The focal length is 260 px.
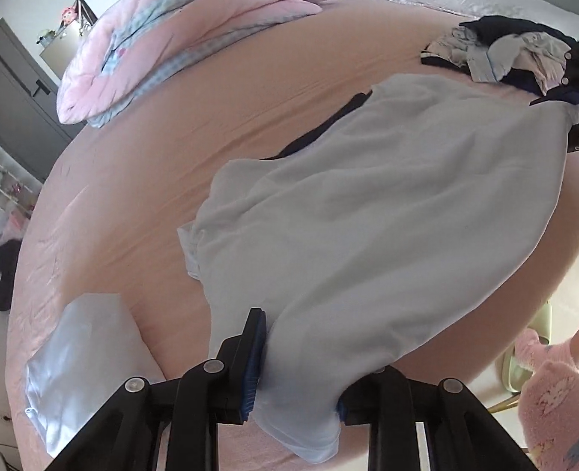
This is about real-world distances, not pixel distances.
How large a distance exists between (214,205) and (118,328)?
0.420 feet

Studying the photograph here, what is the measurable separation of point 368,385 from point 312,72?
1.319 feet

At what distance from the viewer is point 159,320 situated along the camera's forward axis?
8.19 inches

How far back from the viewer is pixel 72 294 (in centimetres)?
28.6

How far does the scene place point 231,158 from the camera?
0.946 ft

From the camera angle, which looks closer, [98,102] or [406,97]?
[406,97]

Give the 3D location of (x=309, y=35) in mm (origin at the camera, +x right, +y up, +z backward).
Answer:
(42, 437, -456)

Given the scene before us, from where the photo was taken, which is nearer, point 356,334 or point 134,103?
point 356,334

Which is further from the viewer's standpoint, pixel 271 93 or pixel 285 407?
pixel 271 93

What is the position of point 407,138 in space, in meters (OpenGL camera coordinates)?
(0.084, 0.071, -0.167)

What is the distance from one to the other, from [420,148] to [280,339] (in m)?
0.14

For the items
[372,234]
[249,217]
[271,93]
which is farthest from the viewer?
[271,93]

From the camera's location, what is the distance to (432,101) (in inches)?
7.06

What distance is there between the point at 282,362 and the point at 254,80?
0.44 metres

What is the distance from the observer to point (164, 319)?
0.676 feet

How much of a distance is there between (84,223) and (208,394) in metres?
0.48

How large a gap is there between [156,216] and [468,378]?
0.33 meters

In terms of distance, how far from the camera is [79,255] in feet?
1.08

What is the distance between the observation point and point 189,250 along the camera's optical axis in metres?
0.20

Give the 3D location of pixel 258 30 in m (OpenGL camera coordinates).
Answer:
(-0.093, 0.610, -0.608)

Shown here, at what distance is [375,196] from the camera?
141 mm

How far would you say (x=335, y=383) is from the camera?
0.243 ft

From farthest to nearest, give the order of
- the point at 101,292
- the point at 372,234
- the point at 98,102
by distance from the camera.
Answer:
the point at 98,102 → the point at 101,292 → the point at 372,234
